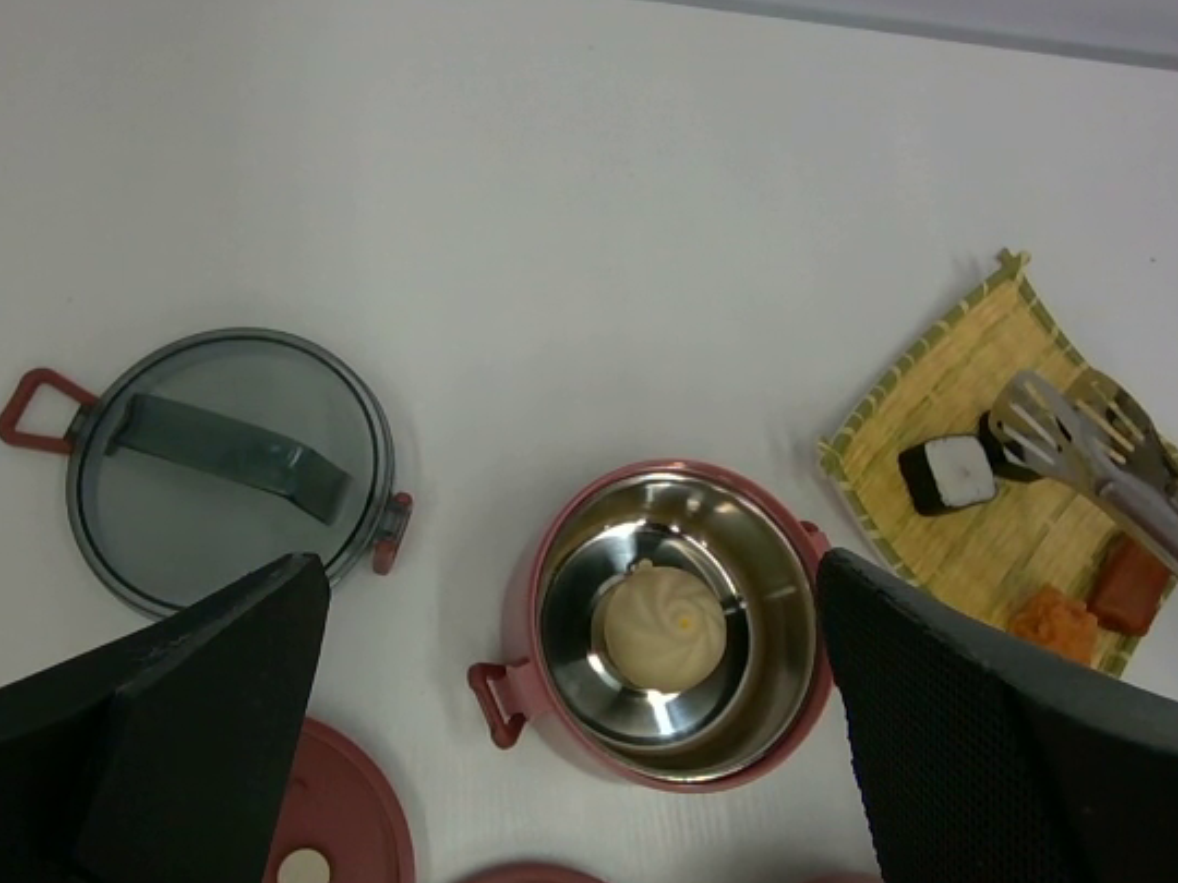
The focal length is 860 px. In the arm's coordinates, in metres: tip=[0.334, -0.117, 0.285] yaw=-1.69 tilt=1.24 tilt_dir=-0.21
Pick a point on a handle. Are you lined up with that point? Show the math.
Handle: pixel (225, 469)
Where the gripper would land if it went straight down: (425, 703)
Offset right in the picture ≈ -0.092 m
Offset up in the picture ≈ 0.085 m
Picture right, in the arm's axes = (cos(yaw), sin(yaw)) = (cos(-1.69), sin(-1.69)) = (-0.119, -0.993)
Picture up, in the arm's axes = (-sin(yaw), cos(yaw)) = (0.993, -0.119)
Move = offset right × picture right + offset up × picture up = -0.092 × (-0.119, -0.993) + 0.085 × (0.993, -0.119) = (0.095, 0.081) m
Target = tip + move = (0.334, -0.117) + (0.095, 0.081) = (0.429, -0.036) m
Length of the move = √(0.095² + 0.081²) = 0.125 m
Lined up (within 0.02 m)? 0.125 ≥ 0.02, so no
